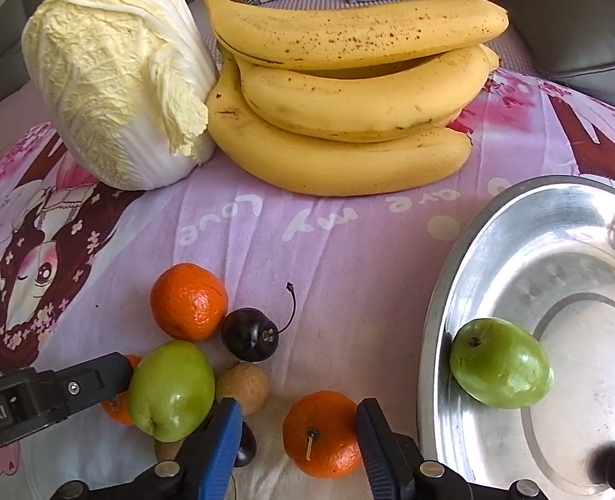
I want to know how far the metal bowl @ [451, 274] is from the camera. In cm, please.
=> approximately 13.0 cm
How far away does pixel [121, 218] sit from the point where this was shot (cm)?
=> approximately 22.1 cm
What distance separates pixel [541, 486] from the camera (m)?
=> approximately 0.098 m
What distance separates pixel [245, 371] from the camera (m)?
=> approximately 0.138 m
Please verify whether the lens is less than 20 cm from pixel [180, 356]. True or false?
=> true
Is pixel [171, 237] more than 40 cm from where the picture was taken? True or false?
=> false
